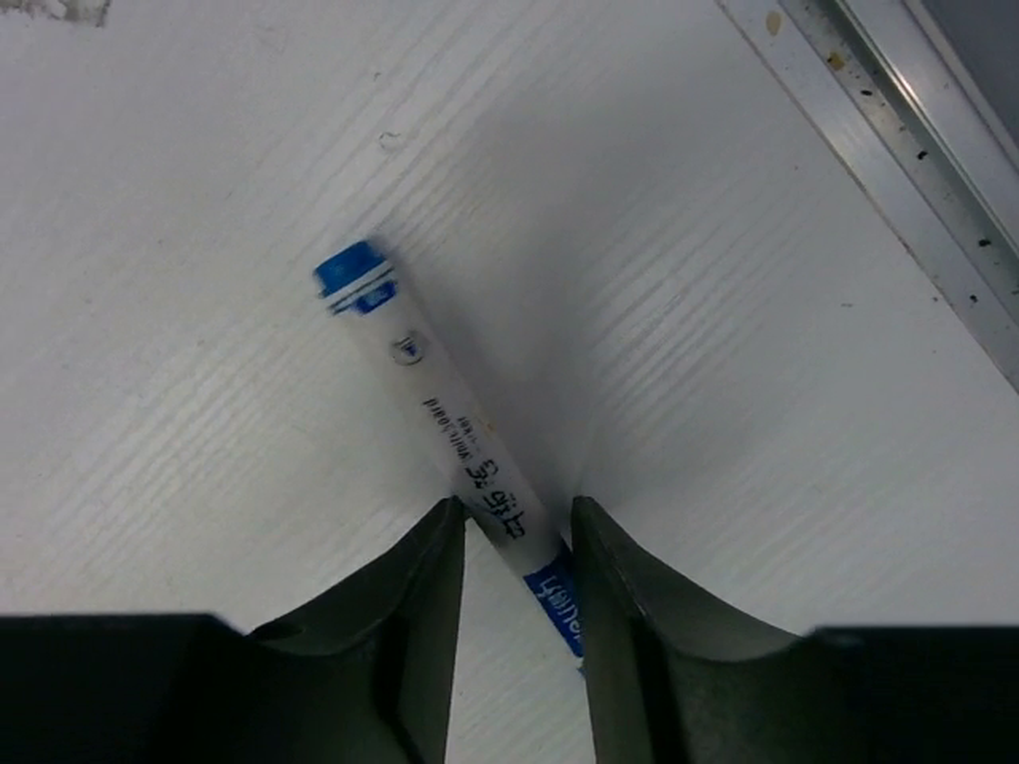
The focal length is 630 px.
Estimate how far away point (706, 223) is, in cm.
13.1
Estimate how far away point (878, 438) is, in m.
0.15
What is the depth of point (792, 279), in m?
0.14
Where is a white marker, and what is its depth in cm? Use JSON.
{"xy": [379, 314], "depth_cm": 12.2}
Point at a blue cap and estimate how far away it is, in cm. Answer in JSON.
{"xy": [359, 258], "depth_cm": 11.9}
